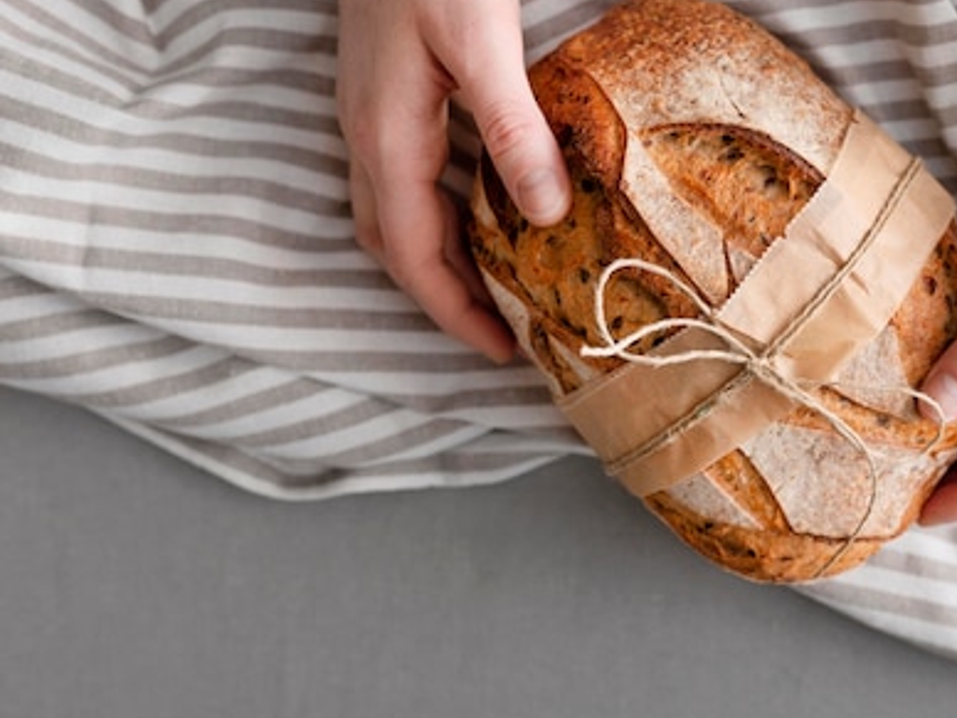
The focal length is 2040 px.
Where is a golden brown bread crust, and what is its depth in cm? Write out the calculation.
Location: (748, 208)
Edges: (595, 25), (866, 553)
Apparent span = √((866 − 595)² + (553 − 25)²) = 593 px
True span ≈ 21.0 cm
Distance = focal length × true span / apparent span = 2040 × 21.0 / 593 = 72.2 cm
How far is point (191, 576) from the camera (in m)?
0.834
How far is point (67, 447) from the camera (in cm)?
82.9
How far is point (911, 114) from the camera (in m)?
0.807
